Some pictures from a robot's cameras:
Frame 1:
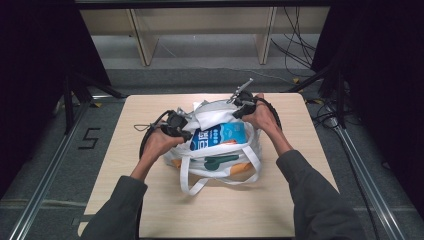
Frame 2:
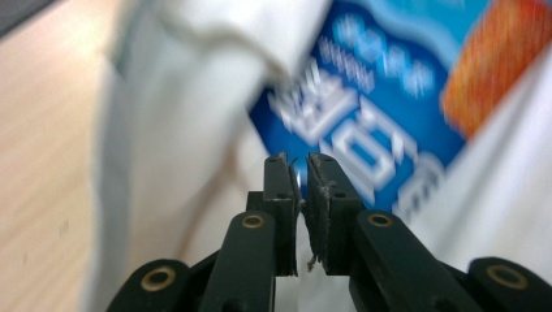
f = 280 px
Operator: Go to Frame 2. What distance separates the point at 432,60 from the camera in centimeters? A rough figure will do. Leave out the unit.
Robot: 15
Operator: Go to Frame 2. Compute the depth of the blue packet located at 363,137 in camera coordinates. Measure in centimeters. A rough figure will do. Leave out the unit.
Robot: 15
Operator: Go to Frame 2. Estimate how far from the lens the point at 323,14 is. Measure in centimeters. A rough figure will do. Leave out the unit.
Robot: 16
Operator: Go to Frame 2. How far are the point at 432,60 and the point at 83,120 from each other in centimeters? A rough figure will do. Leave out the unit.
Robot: 27
